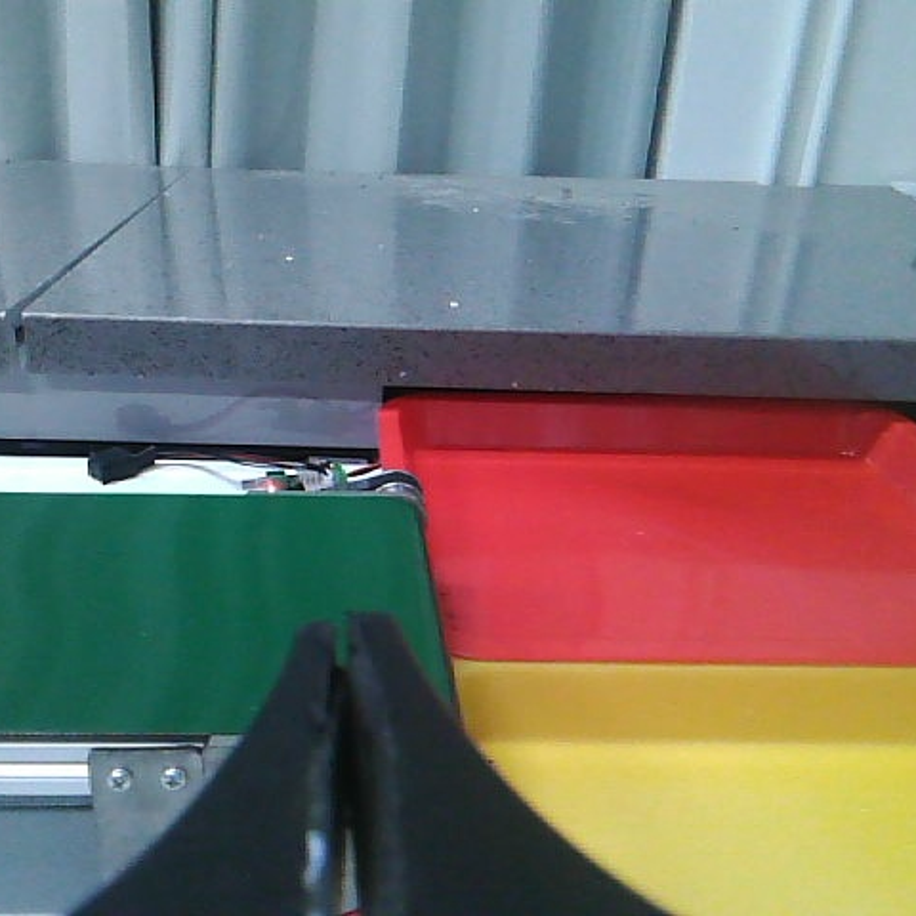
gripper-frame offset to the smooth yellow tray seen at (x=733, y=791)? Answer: right by 0.144 metres / down by 0.177 metres / forward by 0.187 metres
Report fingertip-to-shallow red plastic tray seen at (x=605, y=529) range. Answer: about 0.432 metres
